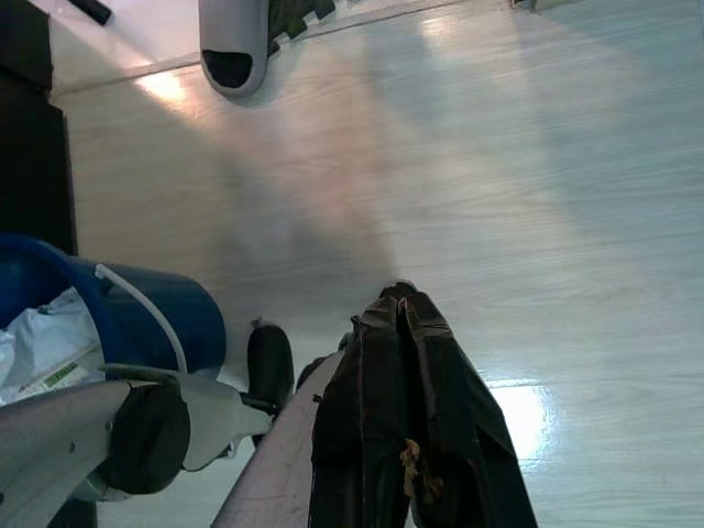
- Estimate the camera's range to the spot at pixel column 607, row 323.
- roughly 58.9 cm
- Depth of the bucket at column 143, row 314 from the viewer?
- roughly 49.3 cm
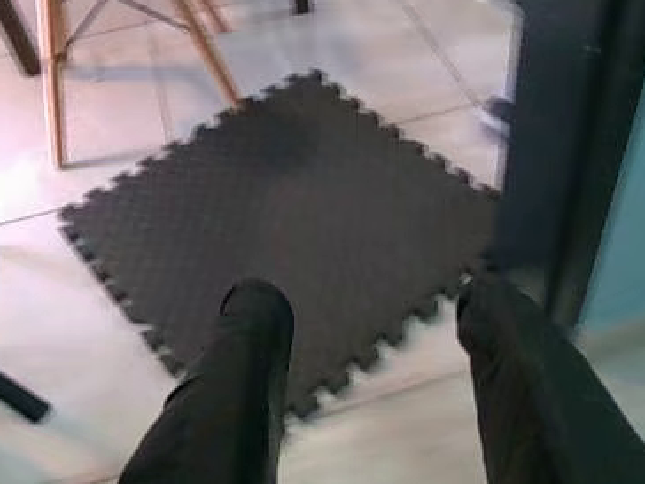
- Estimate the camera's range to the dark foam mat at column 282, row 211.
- roughly 112.4 cm
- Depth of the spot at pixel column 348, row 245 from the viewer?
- roughly 106.8 cm
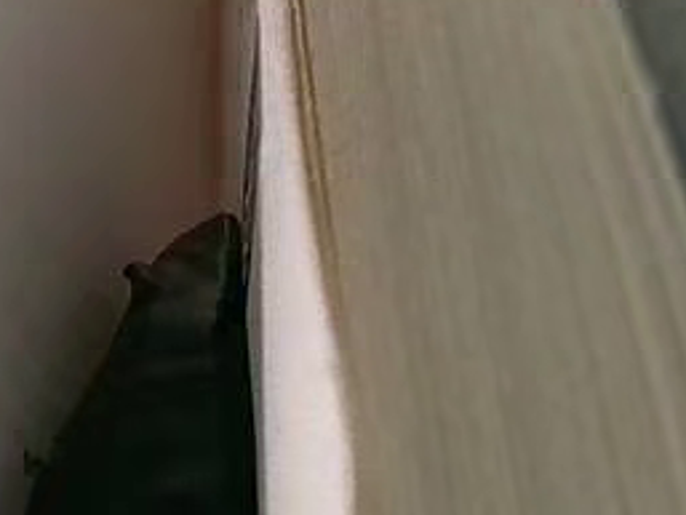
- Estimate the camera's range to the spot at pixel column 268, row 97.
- roughly 6.7 cm
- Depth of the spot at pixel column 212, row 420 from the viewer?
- roughly 6.7 cm
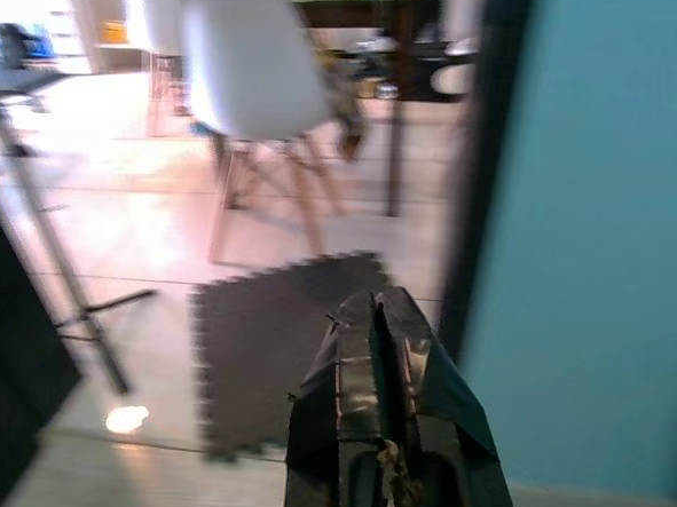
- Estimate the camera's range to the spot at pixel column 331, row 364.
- roughly 7.6 cm
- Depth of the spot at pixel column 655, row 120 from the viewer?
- roughly 39.0 cm
